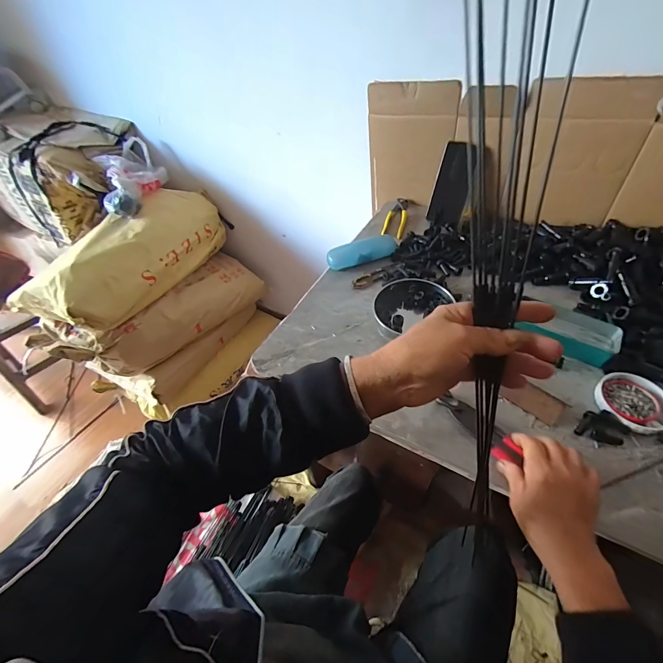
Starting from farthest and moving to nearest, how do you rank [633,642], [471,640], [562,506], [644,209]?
[644,209]
[471,640]
[562,506]
[633,642]

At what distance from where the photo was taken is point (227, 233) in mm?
1399

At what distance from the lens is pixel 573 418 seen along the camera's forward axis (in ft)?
1.512

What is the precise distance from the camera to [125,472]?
241 mm

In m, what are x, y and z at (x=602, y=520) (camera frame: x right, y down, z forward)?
(0.311, 0.219, 0.374)

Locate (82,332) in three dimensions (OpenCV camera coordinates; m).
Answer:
(-0.753, 0.006, 1.018)

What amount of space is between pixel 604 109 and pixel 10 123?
1936 mm

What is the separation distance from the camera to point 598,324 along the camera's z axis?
54.7 cm

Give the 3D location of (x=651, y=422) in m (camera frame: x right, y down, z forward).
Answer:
(0.430, 0.124, 0.443)

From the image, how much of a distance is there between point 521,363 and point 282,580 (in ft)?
1.552

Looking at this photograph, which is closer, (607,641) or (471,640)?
(607,641)

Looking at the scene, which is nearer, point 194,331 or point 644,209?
point 644,209

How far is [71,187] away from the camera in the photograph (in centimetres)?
120.4

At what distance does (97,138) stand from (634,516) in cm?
180.6

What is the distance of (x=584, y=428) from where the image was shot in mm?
443

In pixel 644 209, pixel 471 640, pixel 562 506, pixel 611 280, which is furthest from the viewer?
pixel 644 209

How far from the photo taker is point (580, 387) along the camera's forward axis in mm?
492

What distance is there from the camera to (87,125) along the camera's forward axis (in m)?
1.382

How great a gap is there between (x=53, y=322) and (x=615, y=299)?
1466 millimetres

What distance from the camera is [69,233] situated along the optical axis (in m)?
1.286

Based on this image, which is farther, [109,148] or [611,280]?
[109,148]

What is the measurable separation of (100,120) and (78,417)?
1.210m

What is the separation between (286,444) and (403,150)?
81.7 centimetres
